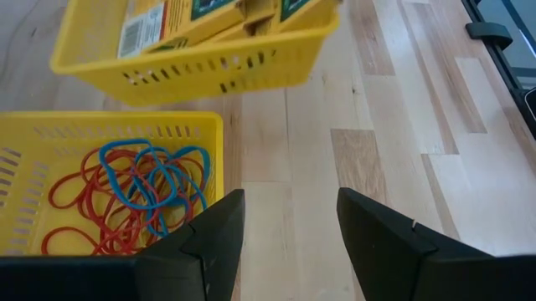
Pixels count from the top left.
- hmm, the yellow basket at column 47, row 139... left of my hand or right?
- Pretty sure it's left.
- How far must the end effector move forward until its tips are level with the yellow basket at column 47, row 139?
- About 9.5 centimeters.
